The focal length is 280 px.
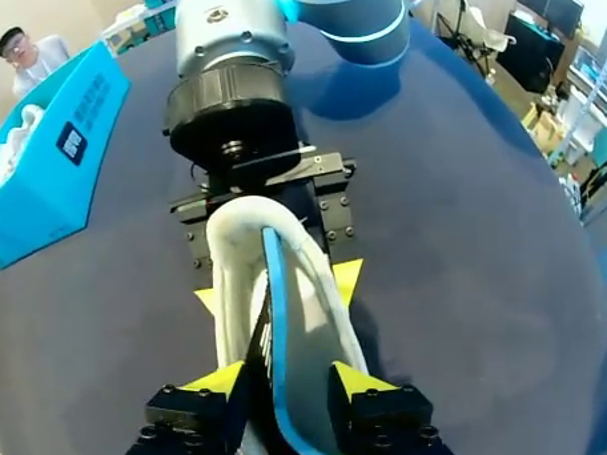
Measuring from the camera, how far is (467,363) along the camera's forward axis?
0.623 feet

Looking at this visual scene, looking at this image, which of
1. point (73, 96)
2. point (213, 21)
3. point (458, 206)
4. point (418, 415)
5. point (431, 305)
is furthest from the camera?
point (73, 96)

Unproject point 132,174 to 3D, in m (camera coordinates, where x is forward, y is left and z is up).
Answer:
(0.329, 0.231, 0.078)

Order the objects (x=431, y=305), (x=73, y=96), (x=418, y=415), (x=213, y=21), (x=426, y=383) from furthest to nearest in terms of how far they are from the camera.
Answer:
(x=73, y=96), (x=431, y=305), (x=426, y=383), (x=213, y=21), (x=418, y=415)

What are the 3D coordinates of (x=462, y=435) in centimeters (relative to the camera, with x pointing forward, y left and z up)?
(16.0, -13.9, -17.0)

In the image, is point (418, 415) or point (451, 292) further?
point (451, 292)

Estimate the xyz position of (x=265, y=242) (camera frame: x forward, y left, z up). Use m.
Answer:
(0.133, 0.018, -0.007)

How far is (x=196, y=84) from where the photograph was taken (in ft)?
0.38

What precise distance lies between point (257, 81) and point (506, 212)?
27.9 centimetres

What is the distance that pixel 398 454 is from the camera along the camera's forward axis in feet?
0.18

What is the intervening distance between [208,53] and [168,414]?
211mm

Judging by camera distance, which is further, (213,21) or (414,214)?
(414,214)

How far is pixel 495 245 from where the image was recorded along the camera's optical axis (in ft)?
0.77

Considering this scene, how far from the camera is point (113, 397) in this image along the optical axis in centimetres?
19.9

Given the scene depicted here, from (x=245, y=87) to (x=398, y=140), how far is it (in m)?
0.23

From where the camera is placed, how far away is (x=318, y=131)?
1.053 ft

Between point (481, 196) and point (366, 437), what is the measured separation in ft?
0.92

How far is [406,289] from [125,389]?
0.938 feet

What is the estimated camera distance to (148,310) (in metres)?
0.24

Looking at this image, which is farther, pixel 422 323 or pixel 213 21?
pixel 422 323

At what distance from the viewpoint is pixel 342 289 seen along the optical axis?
0.572 ft

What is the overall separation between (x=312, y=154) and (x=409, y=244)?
0.13 m

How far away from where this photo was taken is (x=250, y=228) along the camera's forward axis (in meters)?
0.13
